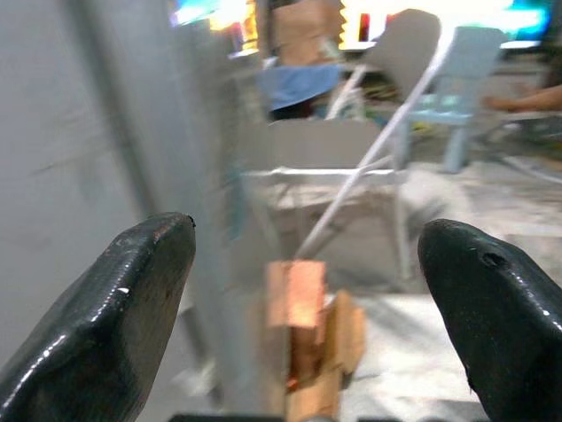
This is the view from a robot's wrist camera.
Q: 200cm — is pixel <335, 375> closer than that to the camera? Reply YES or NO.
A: YES
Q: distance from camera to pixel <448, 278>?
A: 8.8cm
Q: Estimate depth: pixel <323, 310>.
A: 88.3cm
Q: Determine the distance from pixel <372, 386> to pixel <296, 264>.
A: 33.9cm
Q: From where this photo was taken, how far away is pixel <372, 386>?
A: 85.6cm
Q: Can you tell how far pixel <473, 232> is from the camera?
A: 8.5cm
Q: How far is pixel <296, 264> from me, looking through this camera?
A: 92.1cm
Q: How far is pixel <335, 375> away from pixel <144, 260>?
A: 84.5cm
